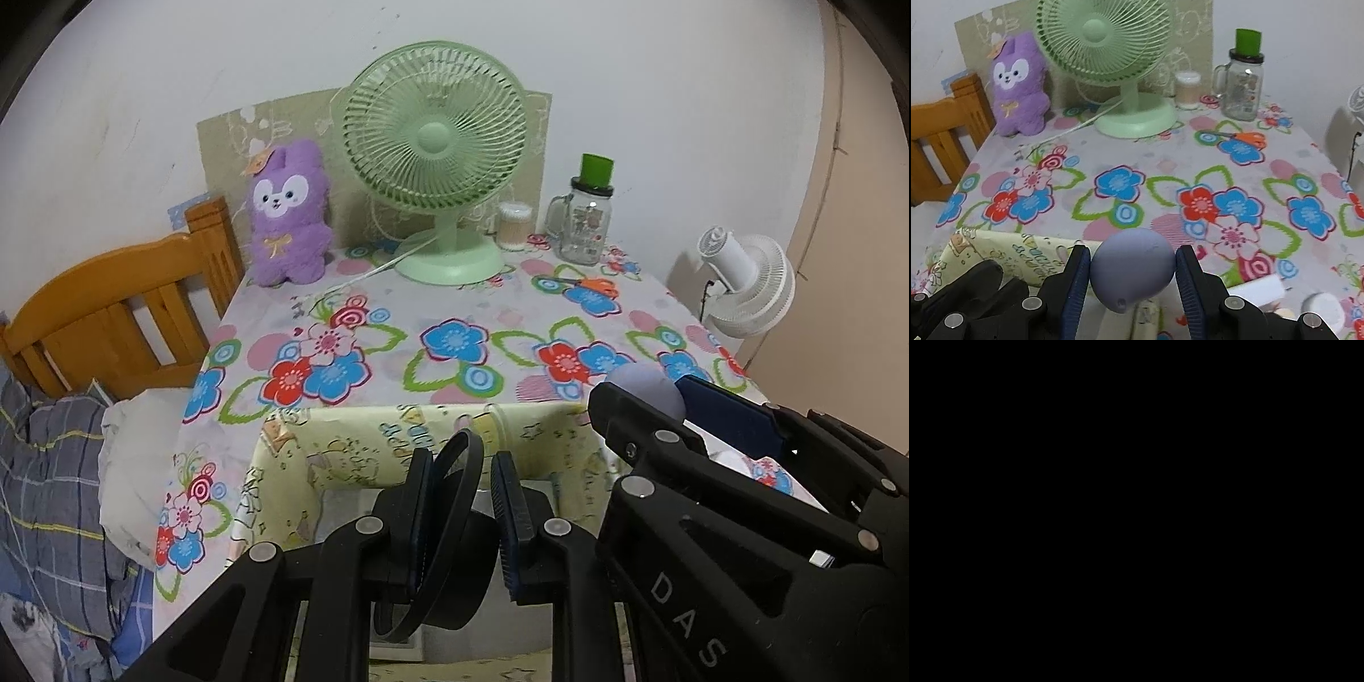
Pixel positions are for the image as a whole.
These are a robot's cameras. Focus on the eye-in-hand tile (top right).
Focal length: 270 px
The physical width of the rigid toy @ (1132, 266) comes out to 1.6 inches.
The yellow fabric storage box @ (996, 253) lies at roughly 8.8 inches from the camera.
The distance between the camera and the rigid toy @ (1132, 266) comes out to 4.5 inches.
